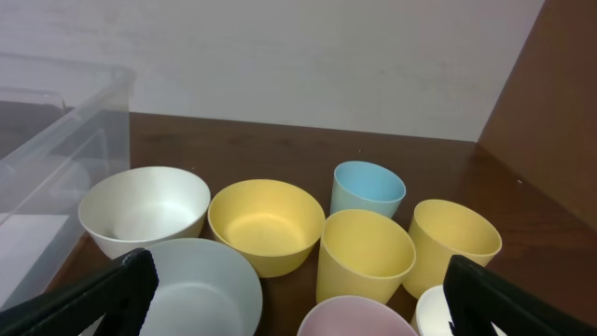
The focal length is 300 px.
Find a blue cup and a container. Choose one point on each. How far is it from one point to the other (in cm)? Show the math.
Blue cup: pixel (369, 188), depth: about 35.4 cm
Container: pixel (62, 96), depth: about 35.5 cm
Gap in the image plane: about 37.8 cm
Depth gap = 35.5 - 35.4 = 0.1 cm
Distance = sqrt(gap in the image plane^2 + depth gap^2) = sqrt(37.8^2 + 0.1^2) = 37.8 cm
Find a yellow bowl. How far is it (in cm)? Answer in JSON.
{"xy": [266, 216], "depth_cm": 36.7}
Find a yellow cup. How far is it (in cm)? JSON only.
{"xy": [367, 255], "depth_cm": 28.3}
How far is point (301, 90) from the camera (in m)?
0.580
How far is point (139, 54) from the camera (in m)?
0.520
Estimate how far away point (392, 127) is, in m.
0.640
